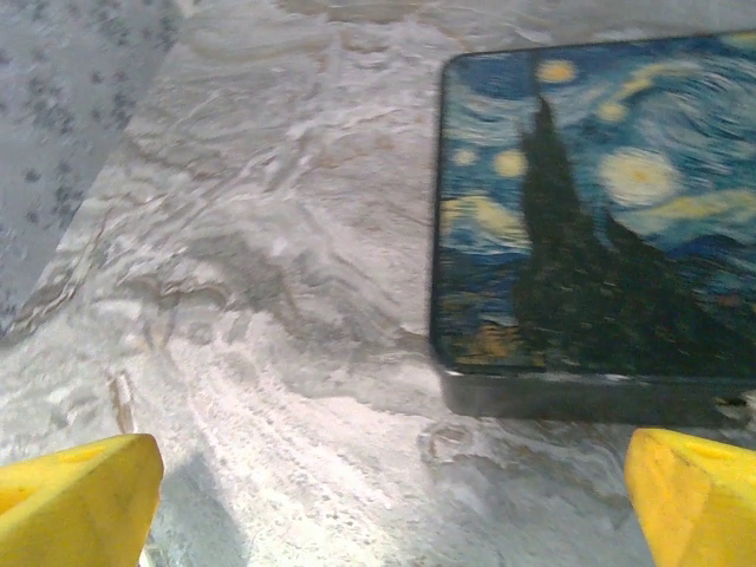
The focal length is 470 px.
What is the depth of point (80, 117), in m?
0.41
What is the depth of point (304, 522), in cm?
23.5
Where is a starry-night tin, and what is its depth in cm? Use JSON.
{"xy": [594, 292], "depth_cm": 17.7}
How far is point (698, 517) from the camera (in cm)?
7.3
